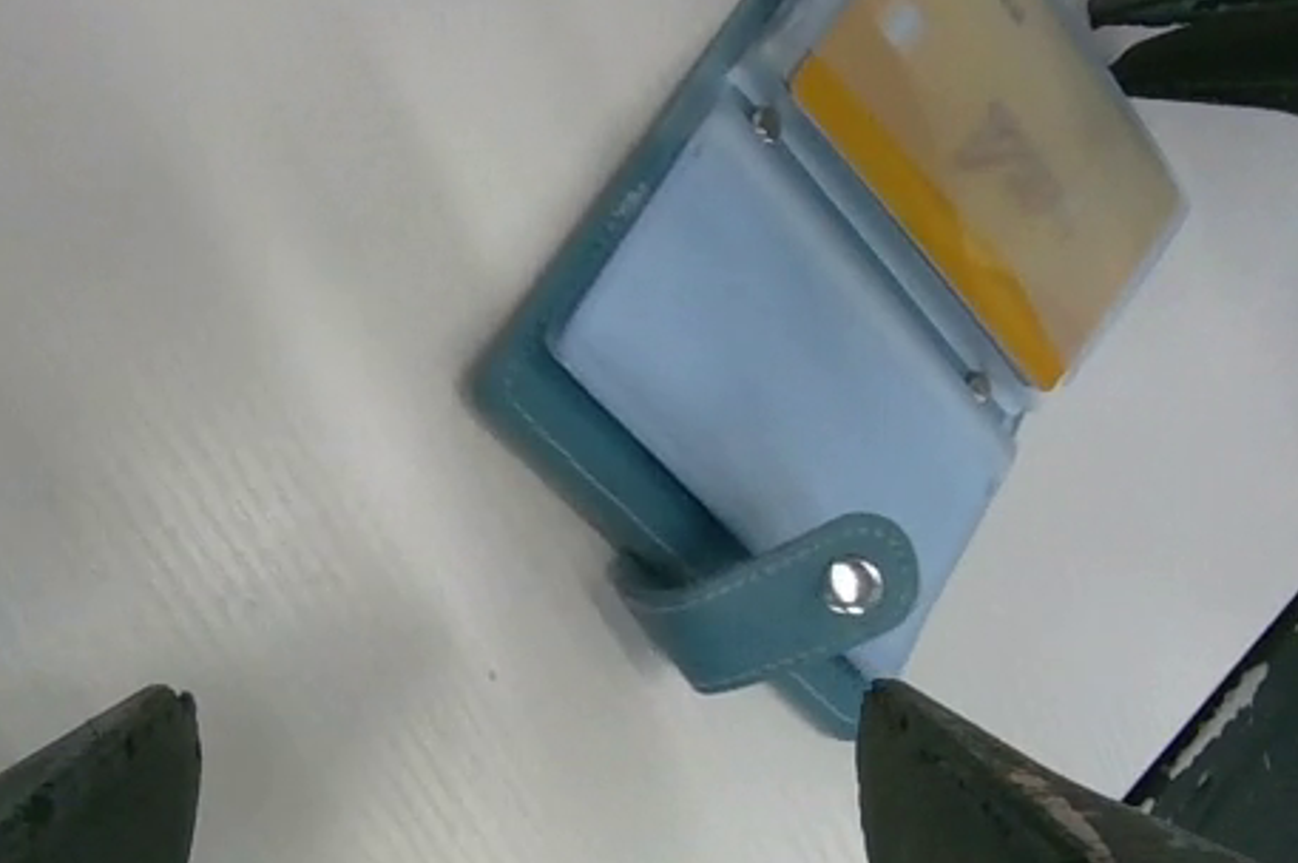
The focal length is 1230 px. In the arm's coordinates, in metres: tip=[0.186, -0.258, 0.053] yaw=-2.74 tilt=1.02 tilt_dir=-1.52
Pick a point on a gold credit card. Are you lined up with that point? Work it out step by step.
Gold credit card: pixel (975, 117)
Spot straight below the gripper: (379, 692)
Gap right in the picture ≈ 0.111 m
Gap up in the picture ≈ 0.104 m
Picture right, in the arm's axes = (cos(yaw), sin(yaw)) = (cos(-2.74), sin(-2.74)) = (-0.920, -0.391)
Picture up, in the arm's axes = (-sin(yaw), cos(yaw)) = (0.391, -0.920)
Move = gap right * picture right + gap up * picture up = 0.111 * (-0.920, -0.391) + 0.104 * (0.391, -0.920) = (-0.061, -0.139) m
New position = tip + move = (0.186, -0.258) + (-0.061, -0.139) = (0.125, -0.397) m
Length of the move = sqrt((-0.061)^2 + (-0.139)^2) = 0.152 m
Lined up (within 0.02 m)? 0.152 >= 0.02, so no
